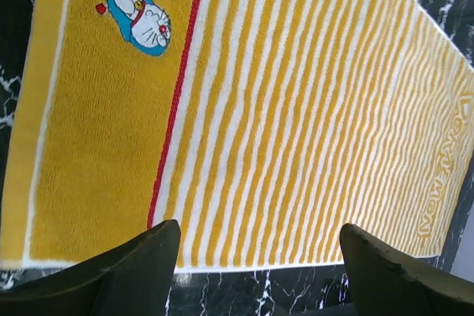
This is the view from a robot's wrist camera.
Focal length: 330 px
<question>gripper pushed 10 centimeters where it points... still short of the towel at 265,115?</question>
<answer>yes</answer>
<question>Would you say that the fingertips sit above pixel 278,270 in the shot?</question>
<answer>yes</answer>
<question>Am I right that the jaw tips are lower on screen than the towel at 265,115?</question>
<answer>yes</answer>
